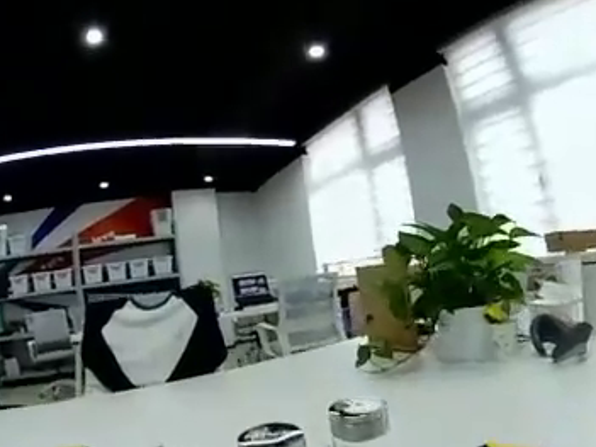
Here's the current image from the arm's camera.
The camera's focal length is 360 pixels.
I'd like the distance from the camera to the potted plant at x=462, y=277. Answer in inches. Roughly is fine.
28 inches.
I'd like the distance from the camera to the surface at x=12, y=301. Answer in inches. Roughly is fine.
149 inches.
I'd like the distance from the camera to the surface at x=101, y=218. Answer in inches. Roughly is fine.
187 inches.
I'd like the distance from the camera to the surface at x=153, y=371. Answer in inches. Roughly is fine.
37 inches.
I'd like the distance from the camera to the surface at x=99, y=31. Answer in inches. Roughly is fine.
70 inches.
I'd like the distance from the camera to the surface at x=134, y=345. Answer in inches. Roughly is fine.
38 inches.
